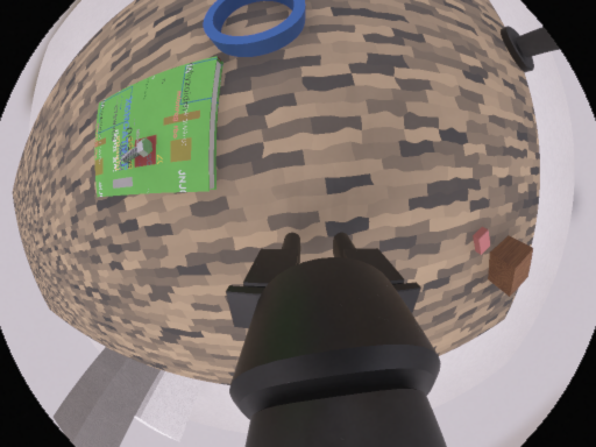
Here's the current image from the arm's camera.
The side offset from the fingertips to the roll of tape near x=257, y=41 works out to 48 mm left.
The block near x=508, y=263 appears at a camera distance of 142 mm.
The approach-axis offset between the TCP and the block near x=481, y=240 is 9 mm.
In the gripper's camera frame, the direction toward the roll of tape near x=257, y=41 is up.
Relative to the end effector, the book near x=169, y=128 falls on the left.
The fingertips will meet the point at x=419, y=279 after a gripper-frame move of 125 mm right, 55 mm down and 23 mm forward.
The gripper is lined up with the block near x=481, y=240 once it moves 205 mm right and 3 mm down.
